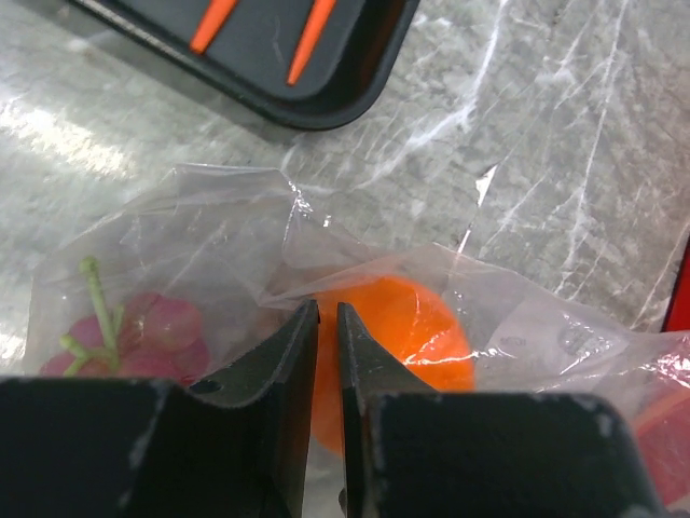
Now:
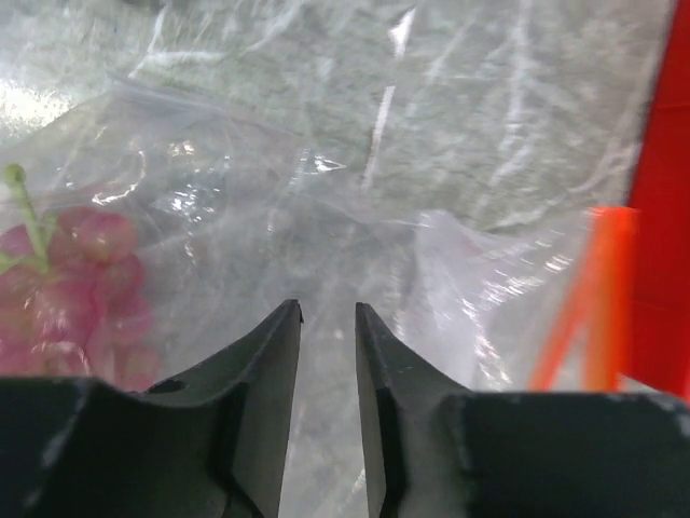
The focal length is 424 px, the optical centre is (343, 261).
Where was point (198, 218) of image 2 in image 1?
hidden
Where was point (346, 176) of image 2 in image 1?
hidden
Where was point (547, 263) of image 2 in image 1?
hidden
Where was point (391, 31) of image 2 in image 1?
[478, 182]
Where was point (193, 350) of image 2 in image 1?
hidden
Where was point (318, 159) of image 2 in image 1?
hidden
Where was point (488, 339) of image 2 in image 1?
hidden
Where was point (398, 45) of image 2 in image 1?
[481, 195]
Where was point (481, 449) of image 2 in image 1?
on the gripper
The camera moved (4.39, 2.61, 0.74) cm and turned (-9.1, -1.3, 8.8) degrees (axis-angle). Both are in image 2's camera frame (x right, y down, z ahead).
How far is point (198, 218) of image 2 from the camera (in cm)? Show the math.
In image 1: hidden, so can't triangulate
Estimated depth ~ 18.6 cm
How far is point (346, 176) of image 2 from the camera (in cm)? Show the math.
In image 1: hidden, so can't triangulate
Estimated depth ~ 21.6 cm
